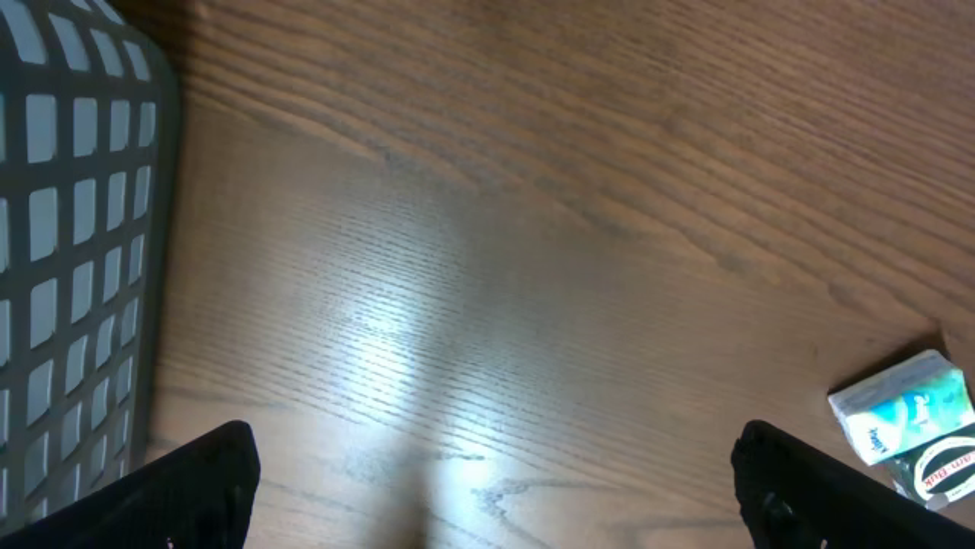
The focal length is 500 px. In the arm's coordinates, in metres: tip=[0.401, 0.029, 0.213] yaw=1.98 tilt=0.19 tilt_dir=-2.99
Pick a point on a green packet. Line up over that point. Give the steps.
Green packet: at (905, 406)
Spot straight below the gripper: (470, 236)
Offset right in the image ≈ 0.288 m
Offset up in the image ≈ -0.107 m
Image right, in the arm's axes = (cos(yaw), sin(yaw)) = (cos(1.98), sin(1.98)) = (-0.398, 0.917)
Image up, in the arm's axes = (-sin(yaw), cos(yaw)) = (-0.917, -0.398)
Move = offset right × image right + offset up × image up = 0.288 × (-0.398, 0.917) + (-0.107) × (-0.917, -0.398) = (-0.017, 0.307) m
Goal = tip + move = (0.401, 0.029) + (-0.017, 0.307) = (0.384, 0.336) m
Distance to move = √((-0.017)² + 0.307²) = 0.307 m
Already lined up (within 0.02 m)? 0.307 ≥ 0.02, so no
